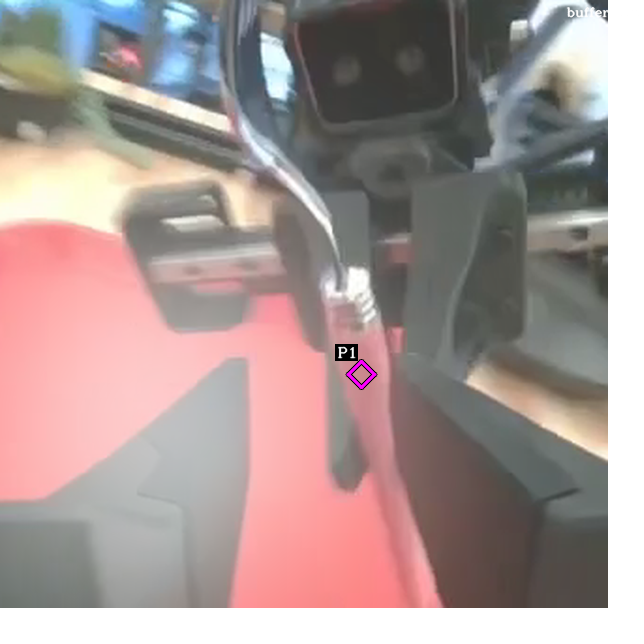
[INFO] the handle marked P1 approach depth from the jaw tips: 11 mm.
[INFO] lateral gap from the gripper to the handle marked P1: Right: 10 mm.
